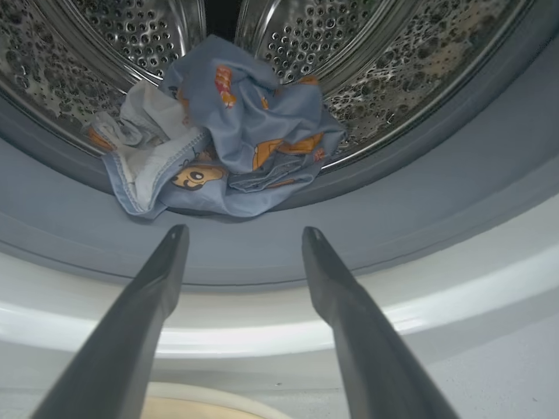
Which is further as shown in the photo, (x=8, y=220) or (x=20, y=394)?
(x=20, y=394)

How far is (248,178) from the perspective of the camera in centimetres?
22.5

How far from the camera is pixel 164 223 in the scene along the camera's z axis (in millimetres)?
213

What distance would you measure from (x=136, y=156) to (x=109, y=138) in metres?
0.034

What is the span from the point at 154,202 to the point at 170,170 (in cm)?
2.8

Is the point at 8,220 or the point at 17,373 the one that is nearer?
the point at 8,220

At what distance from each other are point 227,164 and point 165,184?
1.96 inches

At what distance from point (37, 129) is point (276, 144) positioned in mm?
176

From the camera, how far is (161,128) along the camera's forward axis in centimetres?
20.5

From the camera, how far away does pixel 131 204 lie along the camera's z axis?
8.00 inches

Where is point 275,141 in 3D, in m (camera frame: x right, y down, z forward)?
(-0.004, -0.052, 0.220)

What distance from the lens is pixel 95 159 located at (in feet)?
0.684

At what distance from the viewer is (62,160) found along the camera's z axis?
7.69 inches

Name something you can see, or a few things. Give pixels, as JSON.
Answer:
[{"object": "grey gasket", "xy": [406, 192]}]

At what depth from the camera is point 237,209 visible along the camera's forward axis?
0.224m

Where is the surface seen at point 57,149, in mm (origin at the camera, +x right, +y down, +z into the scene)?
(-165, -45, 195)

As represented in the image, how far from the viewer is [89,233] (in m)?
0.184
